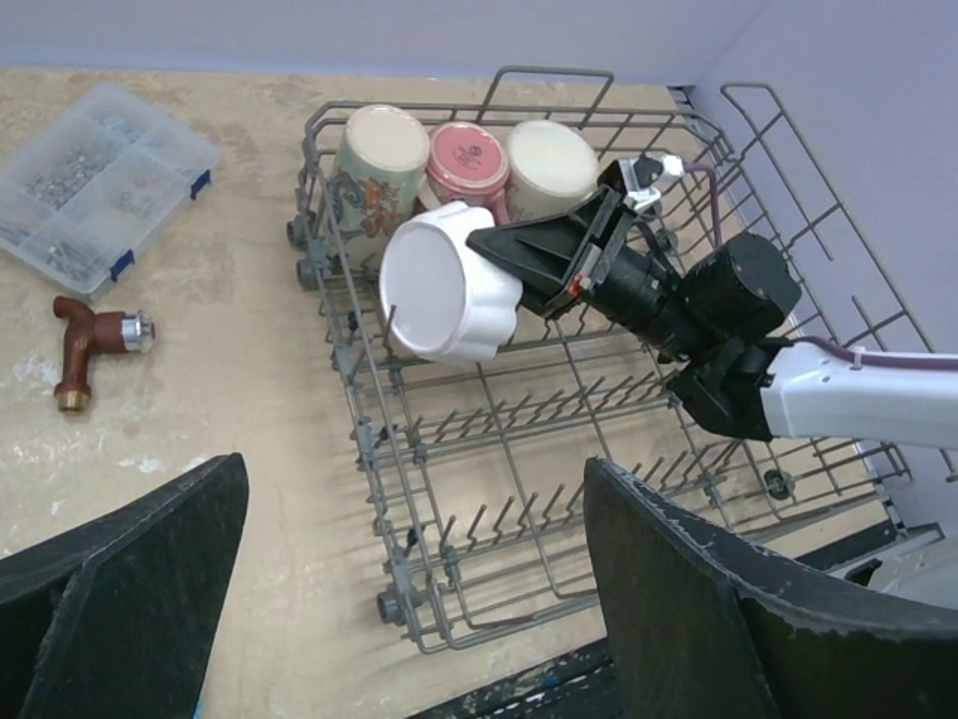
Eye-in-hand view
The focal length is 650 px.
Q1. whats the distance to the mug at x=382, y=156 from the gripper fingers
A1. ~438 mm

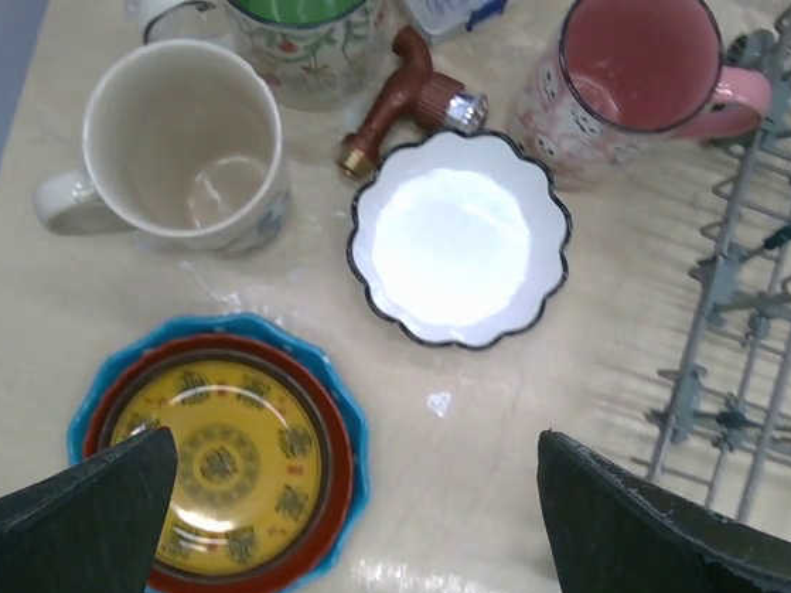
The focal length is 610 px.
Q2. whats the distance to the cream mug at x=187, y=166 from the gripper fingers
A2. ~305 mm

